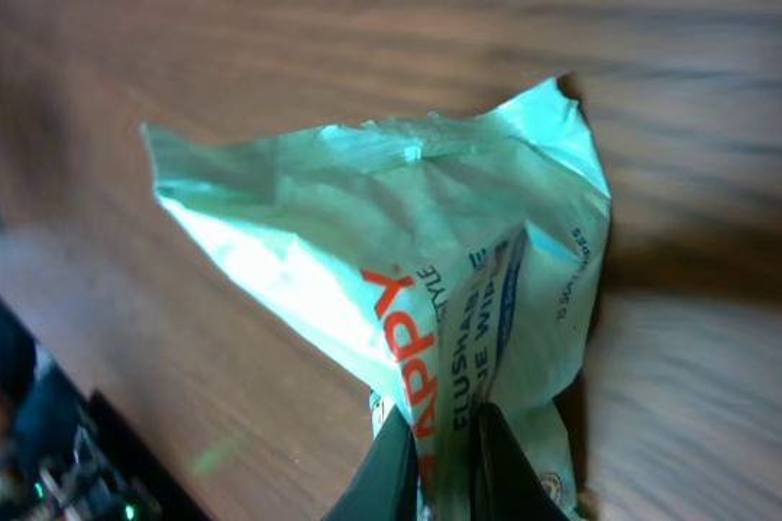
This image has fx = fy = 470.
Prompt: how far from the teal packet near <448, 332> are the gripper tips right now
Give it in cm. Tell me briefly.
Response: The gap between the jaw tips and the teal packet near <448, 332> is about 2.9 cm.

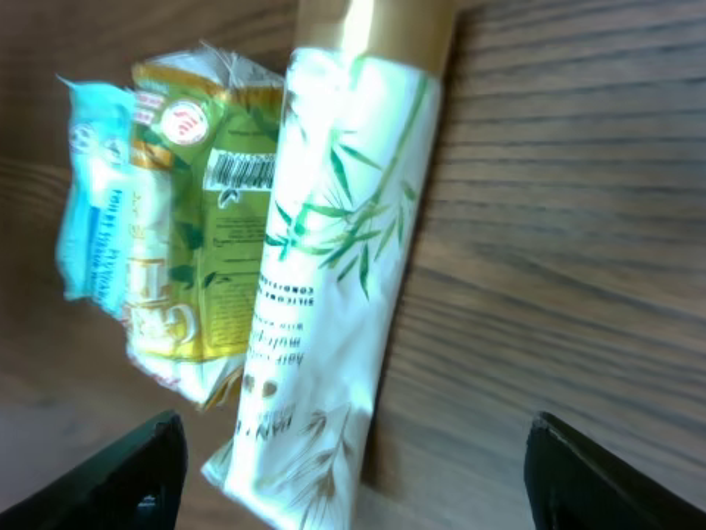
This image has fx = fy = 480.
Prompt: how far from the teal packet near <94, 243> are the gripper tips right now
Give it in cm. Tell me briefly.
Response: The gap between the jaw tips and the teal packet near <94, 243> is about 18.7 cm.

